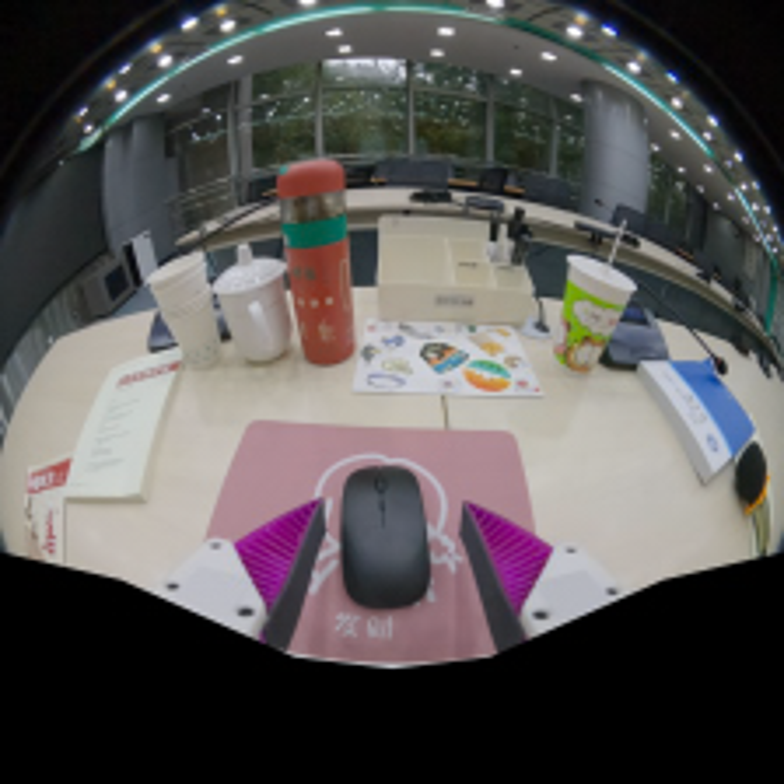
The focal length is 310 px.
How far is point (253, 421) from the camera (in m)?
0.286
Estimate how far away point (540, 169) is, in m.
3.680
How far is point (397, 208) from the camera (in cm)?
121.9
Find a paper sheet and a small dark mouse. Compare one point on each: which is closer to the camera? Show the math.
Paper sheet: at (421, 358), depth ≈ 35.8 cm
Small dark mouse: at (386, 551), depth ≈ 17.7 cm
Comparison: 17.7 < 35.8
Answer: small dark mouse
